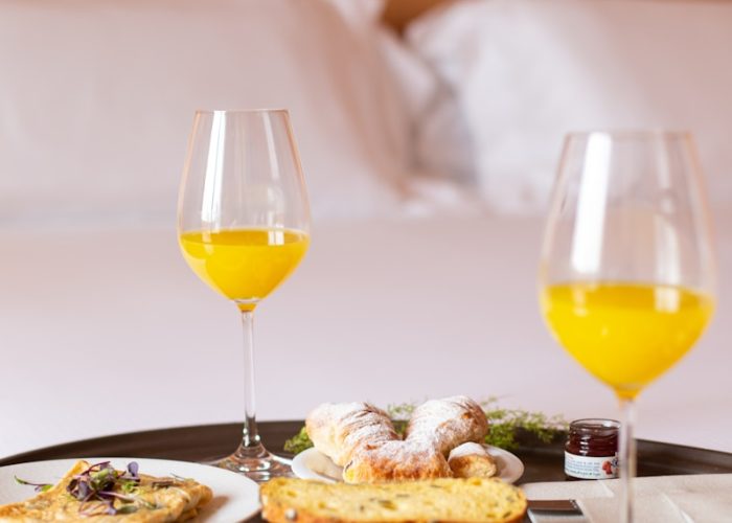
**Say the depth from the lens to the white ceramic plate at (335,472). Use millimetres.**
approximately 1136 mm

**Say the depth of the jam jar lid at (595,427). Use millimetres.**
approximately 1163 mm

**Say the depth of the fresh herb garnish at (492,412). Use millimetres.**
approximately 1255 mm

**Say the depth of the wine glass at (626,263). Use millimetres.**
approximately 976 mm

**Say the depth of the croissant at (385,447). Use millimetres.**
approximately 1104 mm

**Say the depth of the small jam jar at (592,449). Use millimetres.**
approximately 1149 mm

